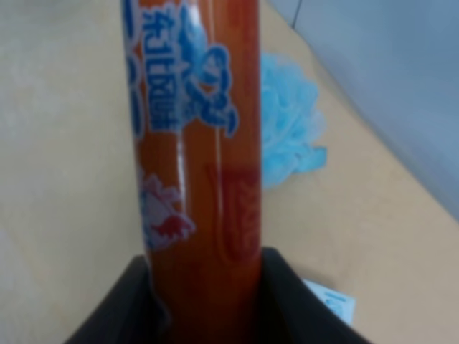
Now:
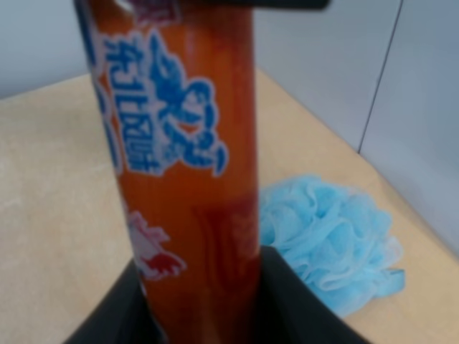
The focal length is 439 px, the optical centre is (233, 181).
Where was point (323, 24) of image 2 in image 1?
out of view
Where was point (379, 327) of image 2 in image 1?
[298, 203]
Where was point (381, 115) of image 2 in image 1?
out of view
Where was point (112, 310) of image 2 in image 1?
on the gripper
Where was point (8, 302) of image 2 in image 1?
out of view
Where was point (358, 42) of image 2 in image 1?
out of view
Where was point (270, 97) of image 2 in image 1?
out of view
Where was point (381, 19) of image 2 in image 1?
out of view
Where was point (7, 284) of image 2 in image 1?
out of view
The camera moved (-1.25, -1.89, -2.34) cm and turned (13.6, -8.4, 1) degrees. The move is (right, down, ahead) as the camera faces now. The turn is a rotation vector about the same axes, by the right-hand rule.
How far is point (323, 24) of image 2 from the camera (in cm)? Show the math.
Match in image 1: out of view, so can't triangulate
Estimated depth ≈ 53.4 cm
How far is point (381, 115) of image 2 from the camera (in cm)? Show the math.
Match in image 1: out of view, so can't triangulate
Estimated depth ≈ 48.9 cm
